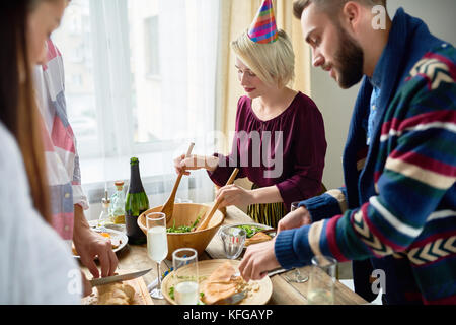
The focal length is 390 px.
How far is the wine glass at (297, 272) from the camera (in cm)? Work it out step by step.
Endpoints: (292, 203), (301, 283)
Actual size ~ 25.7 cm
Apparent size = sqrt((301 - 292)**2 + (283 - 203)**2) = 81 px
Distance = focal length * actual size / apparent size = 390 * 25.7 / 81 = 123.7 cm
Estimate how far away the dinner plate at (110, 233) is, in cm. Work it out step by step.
Endpoints: (71, 244), (127, 238)
Actual size ~ 22.3 cm
Apparent size = sqrt((127 - 71)**2 + (244 - 238)**2) = 56 px
Distance = focal length * actual size / apparent size = 390 * 22.3 / 56 = 155.3 cm
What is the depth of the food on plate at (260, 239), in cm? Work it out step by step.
Endpoints: (245, 244), (271, 236)
Actual size ~ 10.6 cm
Apparent size = sqrt((271 - 245)**2 + (244 - 236)**2) = 27 px
Distance = focal length * actual size / apparent size = 390 * 10.6 / 27 = 153.1 cm
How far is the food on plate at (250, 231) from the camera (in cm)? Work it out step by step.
Endpoints: (238, 227), (263, 228)
Actual size ~ 10.0 cm
Apparent size = sqrt((263 - 238)**2 + (228 - 227)**2) = 25 px
Distance = focal length * actual size / apparent size = 390 * 10.0 / 25 = 156.0 cm
